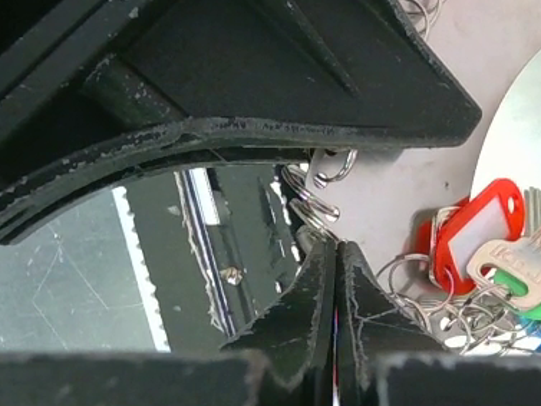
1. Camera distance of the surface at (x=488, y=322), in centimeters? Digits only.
15.9
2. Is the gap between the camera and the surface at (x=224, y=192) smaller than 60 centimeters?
Yes
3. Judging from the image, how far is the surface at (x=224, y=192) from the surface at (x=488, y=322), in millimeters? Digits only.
198
